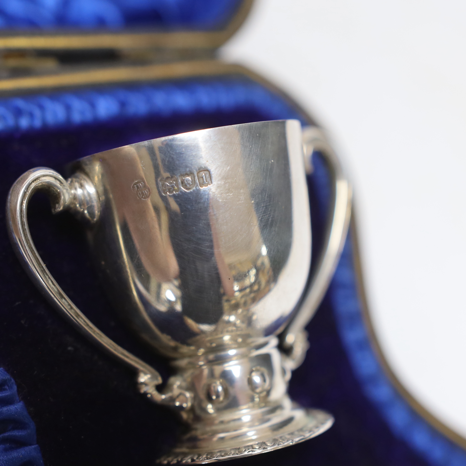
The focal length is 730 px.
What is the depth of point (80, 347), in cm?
15.3
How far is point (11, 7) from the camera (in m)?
0.178
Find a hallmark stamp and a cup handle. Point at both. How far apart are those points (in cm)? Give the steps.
Hallmark stamp: at (184, 182), depth ≈ 13.2 cm
Cup handle: at (44, 280), depth ≈ 13.4 cm
Offset across the image ≈ 3.2 cm
Depth offset = 13.4 - 13.2 = 0.2 cm
Total distance = √(offset across the image² + depth offset²) = √(3.2² + 0.2²) = 3.2 cm
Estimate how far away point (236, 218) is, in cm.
13.5
